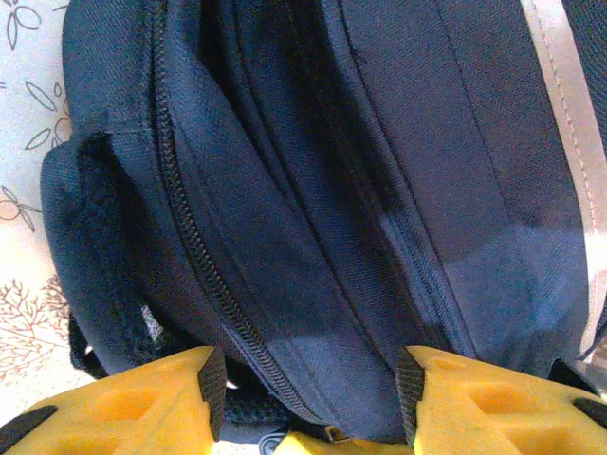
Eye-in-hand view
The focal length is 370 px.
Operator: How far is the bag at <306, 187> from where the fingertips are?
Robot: 49 millimeters
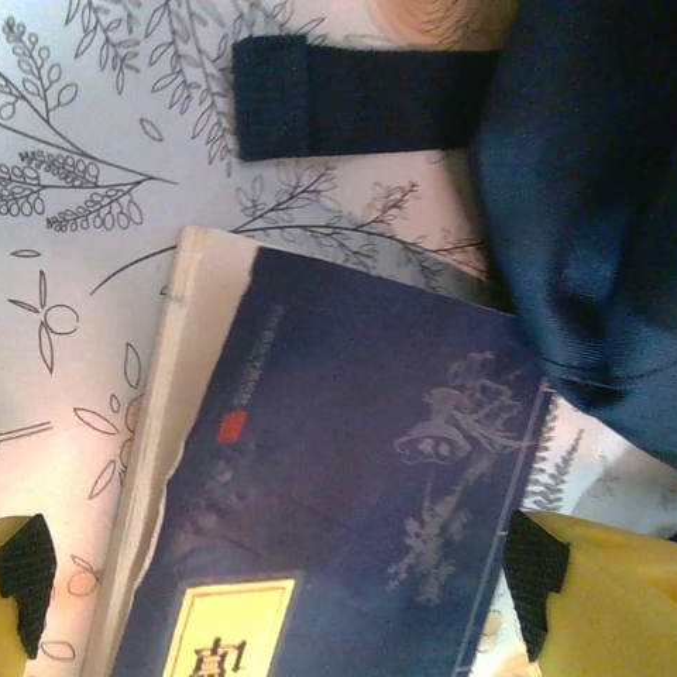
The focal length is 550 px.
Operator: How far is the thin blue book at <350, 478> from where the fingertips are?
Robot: 49 millimeters
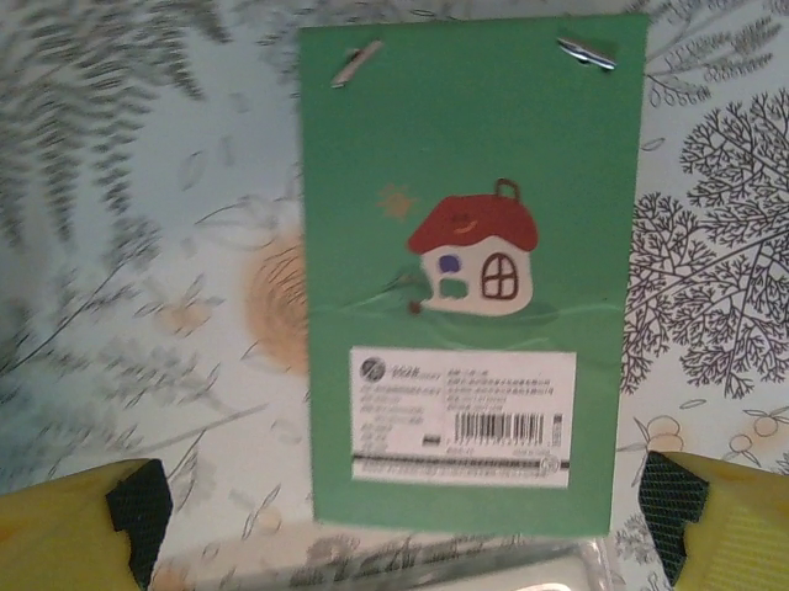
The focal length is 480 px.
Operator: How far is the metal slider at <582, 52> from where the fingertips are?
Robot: 112 millimeters
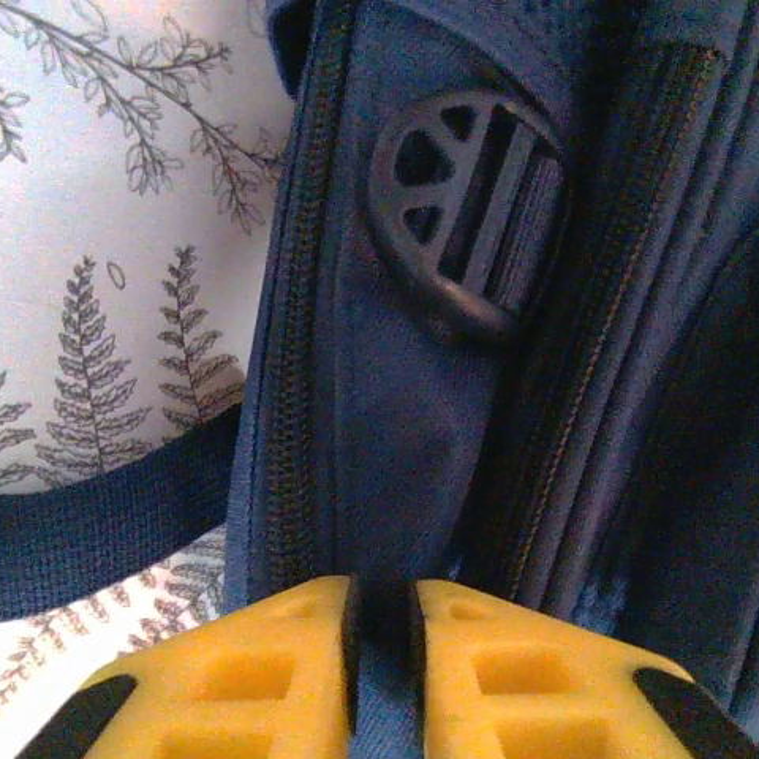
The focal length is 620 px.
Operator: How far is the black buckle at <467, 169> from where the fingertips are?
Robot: 66 millimeters
